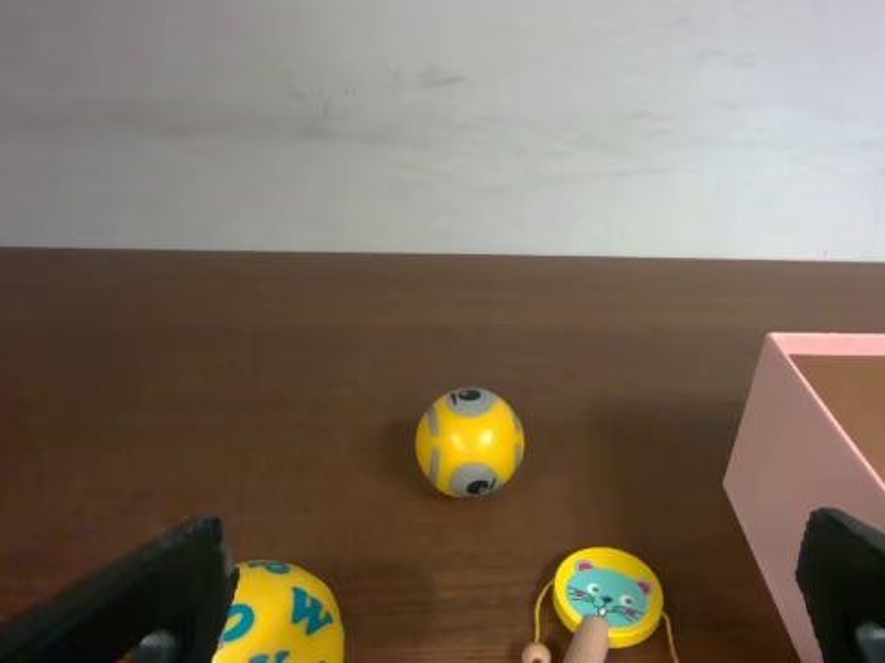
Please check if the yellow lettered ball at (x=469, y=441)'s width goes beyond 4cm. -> Yes.
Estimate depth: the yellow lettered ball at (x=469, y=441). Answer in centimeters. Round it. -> 31cm.
